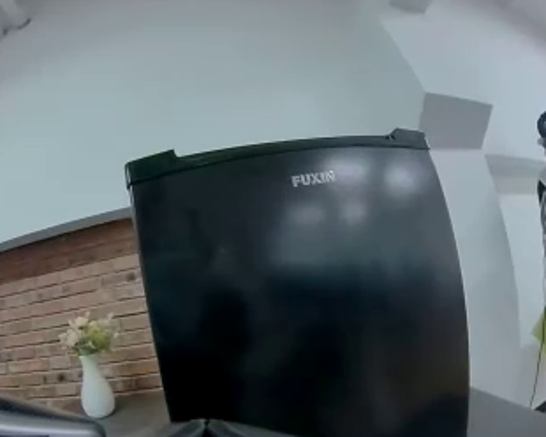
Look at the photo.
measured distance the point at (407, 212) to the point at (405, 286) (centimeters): 9.2
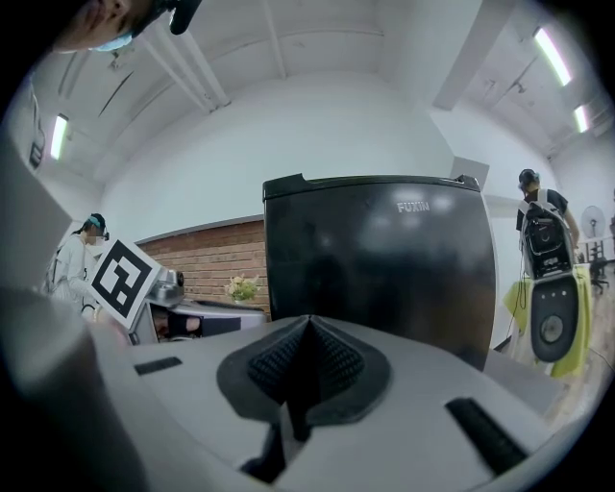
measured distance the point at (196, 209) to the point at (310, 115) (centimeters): 112.2
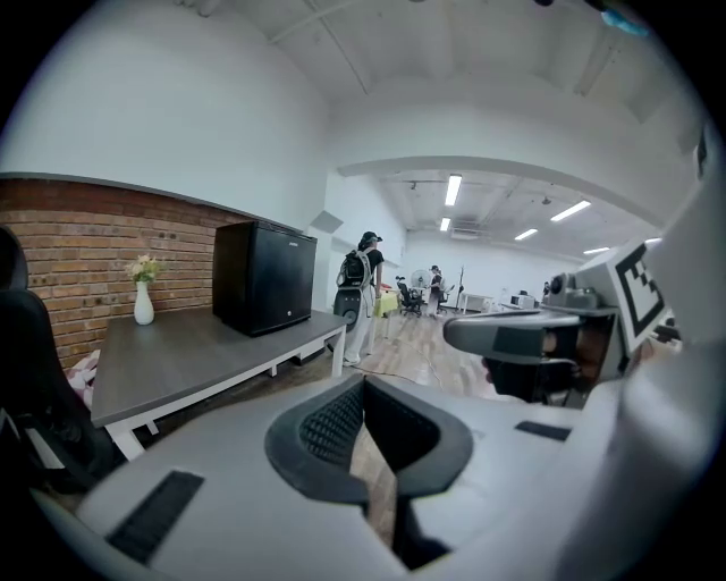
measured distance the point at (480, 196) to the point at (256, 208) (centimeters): 464.3
